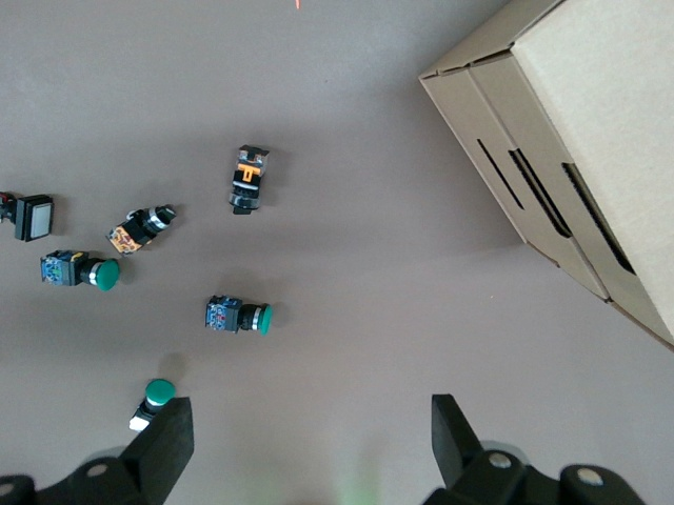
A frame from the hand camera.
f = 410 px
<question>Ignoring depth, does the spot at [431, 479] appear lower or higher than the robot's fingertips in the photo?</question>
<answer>lower</answer>
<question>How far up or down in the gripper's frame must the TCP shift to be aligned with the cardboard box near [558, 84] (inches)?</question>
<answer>5.6 inches up</answer>
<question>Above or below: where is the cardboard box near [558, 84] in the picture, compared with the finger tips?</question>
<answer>above</answer>
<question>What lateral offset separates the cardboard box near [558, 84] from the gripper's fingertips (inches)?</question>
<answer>4.9 inches to the right</answer>
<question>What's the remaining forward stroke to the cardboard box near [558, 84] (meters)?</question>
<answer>0.061 meters</answer>
